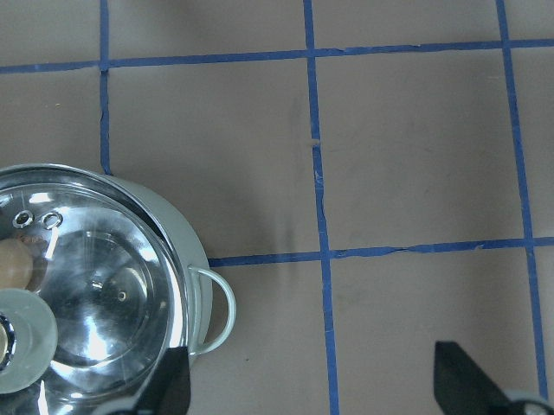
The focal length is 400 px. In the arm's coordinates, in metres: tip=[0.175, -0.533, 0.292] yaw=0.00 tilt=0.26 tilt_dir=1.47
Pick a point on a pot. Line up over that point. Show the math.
Pot: pixel (106, 278)
Where the gripper would land: (285, 297)
Offset right in the image ≈ -0.184 m
Offset up in the image ≈ 0.026 m
Image right, in the arm's axes = (cos(yaw), sin(yaw)) = (cos(0.00), sin(0.00)) = (1.000, 0.000)
Image up, in the arm's axes = (-sin(yaw), cos(yaw)) = (0.000, 1.000)
Move = offset right × image right + offset up × image up = -0.184 × (1.000, 0.000) + 0.026 × (0.000, 1.000) = (-0.184, 0.026) m
New position = tip + move = (0.175, -0.533) + (-0.184, 0.026) = (-0.009, -0.507) m
Distance to move = √((-0.184)² + 0.026²) = 0.186 m
Lined up to begin with (within 0.02 m)? 0.186 ≥ 0.02, so no
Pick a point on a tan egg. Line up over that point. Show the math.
Tan egg: pixel (16, 259)
Where the gripper would land: (285, 297)
Offset right in the image ≈ -0.261 m
Offset up in the image ≈ 0.046 m
Image right, in the arm's axes = (cos(yaw), sin(yaw)) = (cos(0.00), sin(0.00)) = (1.000, 0.000)
Image up, in the arm's axes = (-sin(yaw), cos(yaw)) = (0.000, 1.000)
Move = offset right × image right + offset up × image up = -0.261 × (1.000, 0.000) + 0.046 × (0.000, 1.000) = (-0.261, 0.046) m
New position = tip + move = (0.175, -0.533) + (-0.261, 0.046) = (-0.086, -0.487) m
Distance to move = √((-0.261)² + 0.046²) = 0.265 m
Lined up to begin with (within 0.02 m)? 0.265 ≥ 0.02, so no
